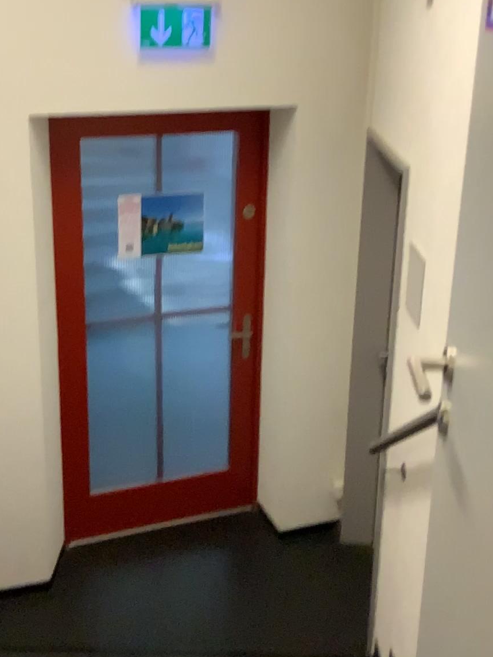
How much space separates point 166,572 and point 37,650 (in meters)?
0.78

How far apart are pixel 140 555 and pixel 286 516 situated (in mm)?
767

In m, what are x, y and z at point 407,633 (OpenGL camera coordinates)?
(0.51, -0.98, -2.99)

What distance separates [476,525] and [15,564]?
3.29 m

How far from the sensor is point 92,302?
4174 millimetres

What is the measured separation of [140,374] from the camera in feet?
14.4

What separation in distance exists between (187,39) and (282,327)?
146 centimetres

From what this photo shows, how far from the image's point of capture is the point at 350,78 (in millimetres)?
3880

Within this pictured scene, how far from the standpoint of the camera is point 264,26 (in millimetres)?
3673

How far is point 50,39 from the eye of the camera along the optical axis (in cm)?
335

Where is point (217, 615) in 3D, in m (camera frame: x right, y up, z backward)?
(-0.13, -1.24, -3.96)

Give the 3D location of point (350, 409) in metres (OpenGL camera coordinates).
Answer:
(0.49, -0.38, -4.34)

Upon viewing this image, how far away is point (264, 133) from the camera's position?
4124 mm

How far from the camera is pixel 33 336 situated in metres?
3.71

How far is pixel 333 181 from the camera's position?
4058mm

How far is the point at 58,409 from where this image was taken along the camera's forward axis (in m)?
4.17

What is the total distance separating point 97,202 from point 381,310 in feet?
4.82
